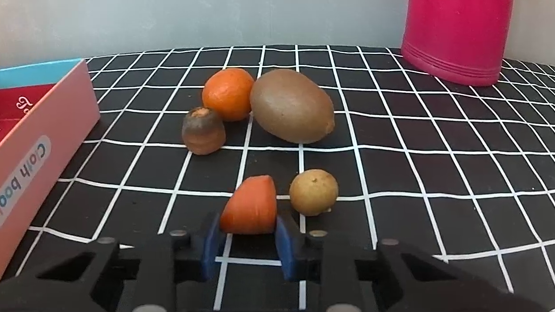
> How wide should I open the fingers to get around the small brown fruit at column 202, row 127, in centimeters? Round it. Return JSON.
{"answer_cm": 3}
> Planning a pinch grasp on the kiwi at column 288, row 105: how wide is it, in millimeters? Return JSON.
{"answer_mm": 62}
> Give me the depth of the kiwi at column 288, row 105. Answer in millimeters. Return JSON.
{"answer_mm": 211}
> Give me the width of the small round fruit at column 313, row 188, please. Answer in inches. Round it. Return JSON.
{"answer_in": 1}
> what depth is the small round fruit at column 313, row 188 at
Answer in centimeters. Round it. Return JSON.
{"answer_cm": 17}
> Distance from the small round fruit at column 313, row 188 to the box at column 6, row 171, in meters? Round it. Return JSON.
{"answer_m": 0.18}
